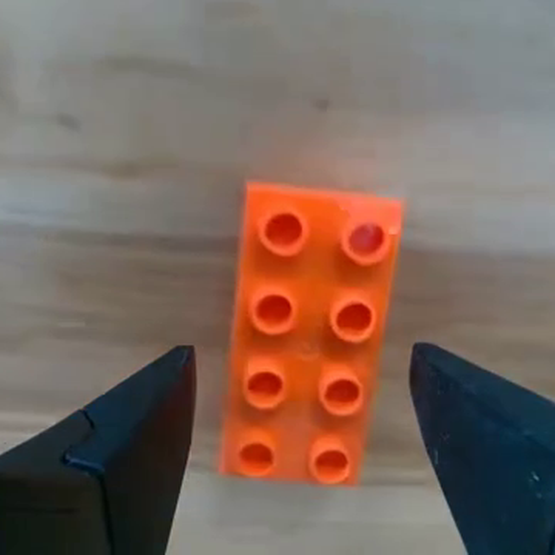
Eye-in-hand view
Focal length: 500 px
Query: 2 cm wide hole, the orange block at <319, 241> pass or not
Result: No.
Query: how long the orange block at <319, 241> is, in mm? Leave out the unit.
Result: 62
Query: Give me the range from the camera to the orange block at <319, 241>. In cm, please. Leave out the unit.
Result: 9.8
